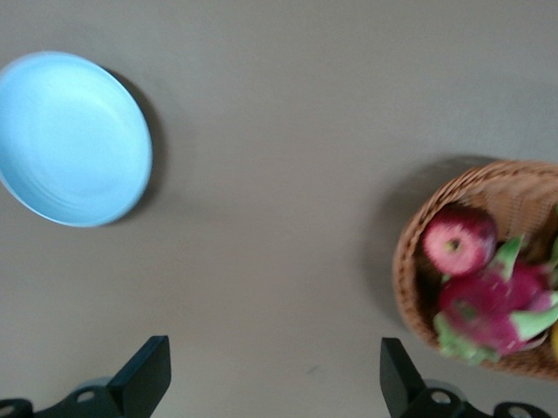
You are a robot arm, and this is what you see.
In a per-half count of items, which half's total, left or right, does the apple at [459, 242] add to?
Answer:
right
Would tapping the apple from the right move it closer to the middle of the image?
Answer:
yes
